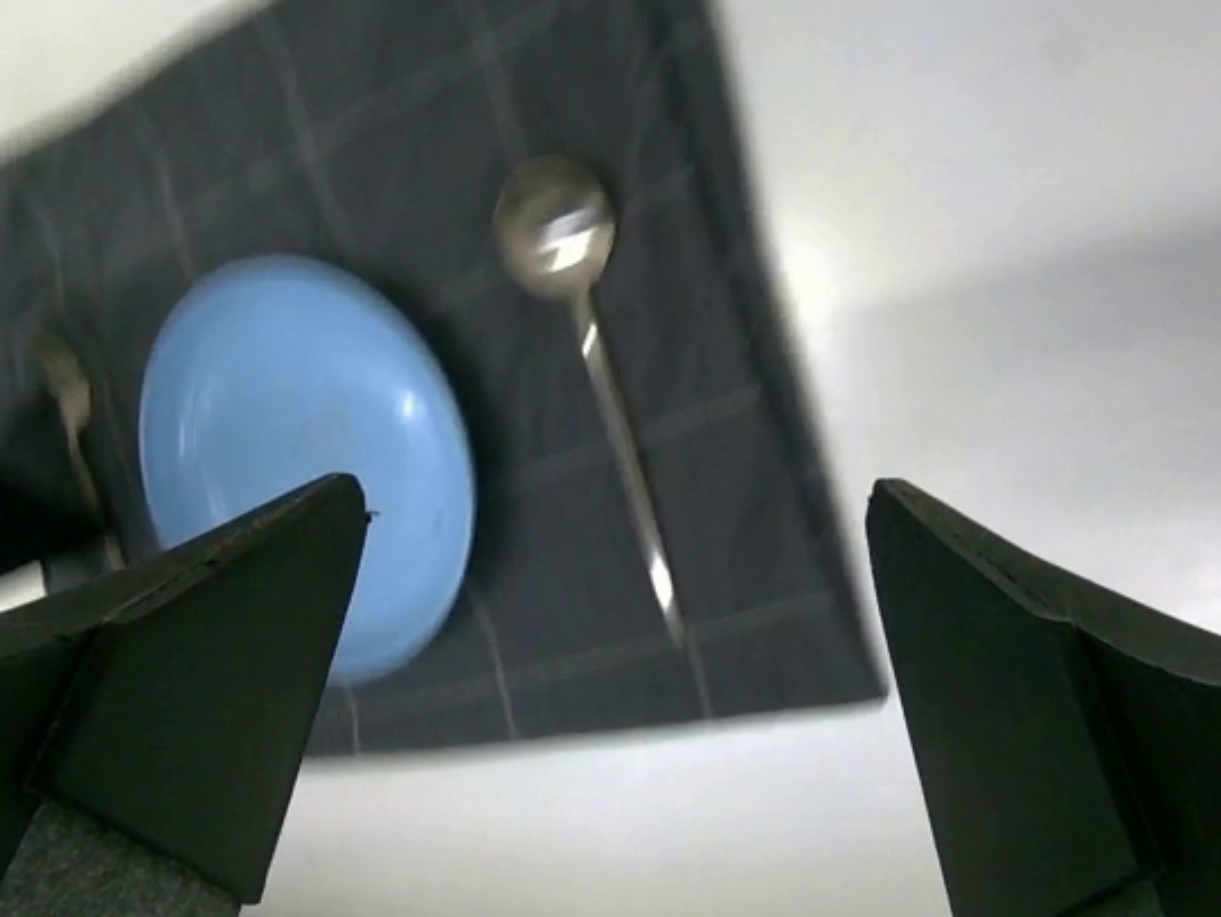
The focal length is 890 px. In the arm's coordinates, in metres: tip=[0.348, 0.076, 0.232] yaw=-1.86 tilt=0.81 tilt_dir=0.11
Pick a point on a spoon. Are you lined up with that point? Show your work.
Spoon: pixel (553, 221)
Going straight down, the gripper lands at: (842, 364)
Error right in the picture ≈ -0.114 m
Error up in the picture ≈ 0.055 m
Picture right, in the arm's axes = (cos(yaw), sin(yaw)) = (cos(-1.86), sin(-1.86)) = (-0.285, -0.958)
Picture up, in the arm's axes = (-sin(yaw), cos(yaw)) = (0.958, -0.285)
Move = error right · picture right + error up · picture up = -0.114 · (-0.285, -0.958) + 0.055 · (0.958, -0.285) = (0.085, 0.094) m
Goal = tip + move = (0.348, 0.076) + (0.085, 0.094) = (0.433, 0.170) m
Distance to move = √(0.085² + 0.094²) = 0.127 m
Lined up (within 0.02 m)? 0.127 ≥ 0.02, so no
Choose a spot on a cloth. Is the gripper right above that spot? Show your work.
Cloth: pixel (348, 129)
Going straight down, the gripper lands at: (842, 364)
Error right in the picture ≈ -0.226 m
Error up in the picture ≈ 0.099 m
Picture right, in the arm's axes = (cos(yaw), sin(yaw)) = (cos(-1.86), sin(-1.86)) = (-0.285, -0.958)
Picture up, in the arm's axes = (-sin(yaw), cos(yaw)) = (0.958, -0.285)
Move = error right · picture right + error up · picture up = -0.226 · (-0.285, -0.958) + 0.099 · (0.958, -0.285) = (0.159, 0.188) m
Goal = tip + move = (0.348, 0.076) + (0.159, 0.188) = (0.507, 0.264) m
Distance to move = √(0.159² + 0.188²) = 0.246 m
Lined up (within 0.02 m)? 0.246 ≥ 0.02, so no
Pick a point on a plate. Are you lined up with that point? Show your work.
Plate: pixel (289, 377)
Going straight down, the gripper lands at: (842, 364)
Error right in the picture ≈ -0.270 m
Error up in the picture ≈ -0.019 m
Picture right, in the arm's axes = (cos(yaw), sin(yaw)) = (cos(-1.86), sin(-1.86)) = (-0.285, -0.958)
Picture up, in the arm's axes = (-sin(yaw), cos(yaw)) = (0.958, -0.285)
Move = error right · picture right + error up · picture up = -0.270 · (-0.285, -0.958) + (-0.019) · (0.958, -0.285) = (0.059, 0.264) m
Goal = tip + move = (0.348, 0.076) + (0.059, 0.264) = (0.407, 0.340) m
Distance to move = √(0.059² + 0.264²) = 0.271 m
Lined up (within 0.02 m)? 0.271 ≥ 0.02, so no
